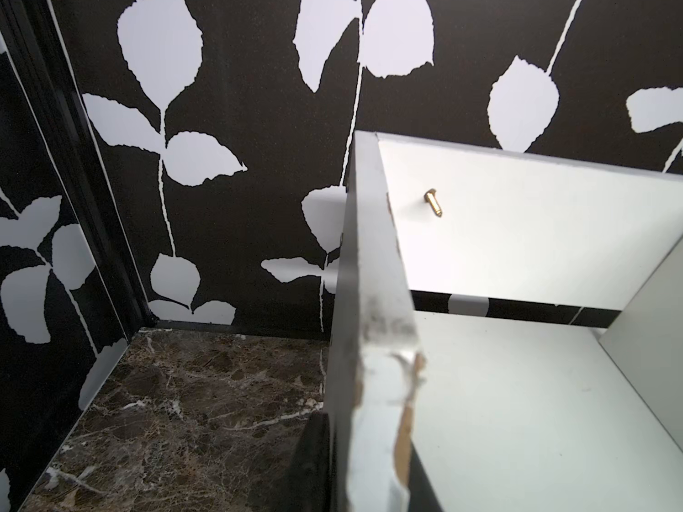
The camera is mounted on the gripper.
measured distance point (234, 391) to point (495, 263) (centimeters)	38.0
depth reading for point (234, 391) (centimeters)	42.5
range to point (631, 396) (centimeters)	17.7
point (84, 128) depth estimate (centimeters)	34.7
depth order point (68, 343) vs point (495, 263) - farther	point (68, 343)
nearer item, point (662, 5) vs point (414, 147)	point (414, 147)
